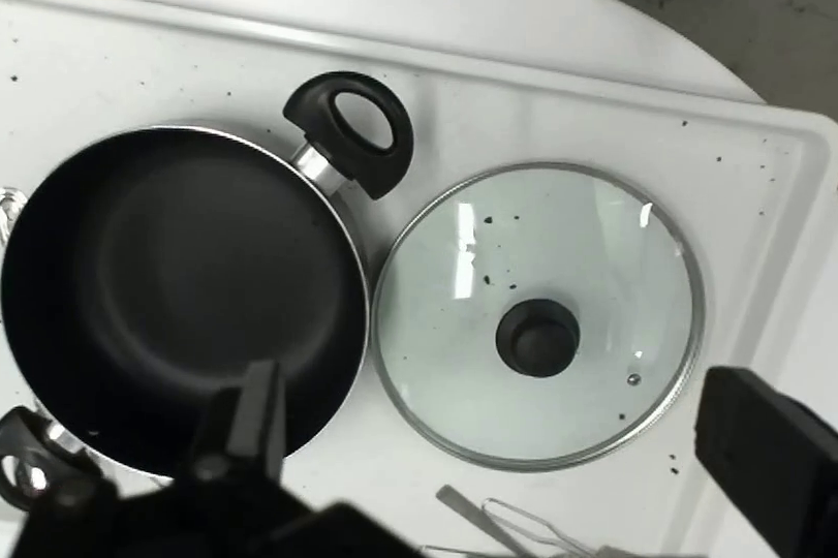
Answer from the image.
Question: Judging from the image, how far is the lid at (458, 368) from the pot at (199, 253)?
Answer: They're about 226 mm apart.

